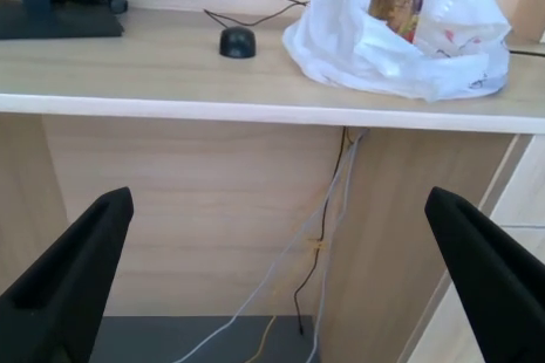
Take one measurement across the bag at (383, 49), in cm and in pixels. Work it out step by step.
Real span ≈ 26.5 cm
Edge pixels: (287, 49), (506, 49)
Apparent span = 506 - 287 = 219 px
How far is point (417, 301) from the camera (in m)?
0.625
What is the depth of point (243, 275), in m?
1.152
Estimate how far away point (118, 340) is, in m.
1.165
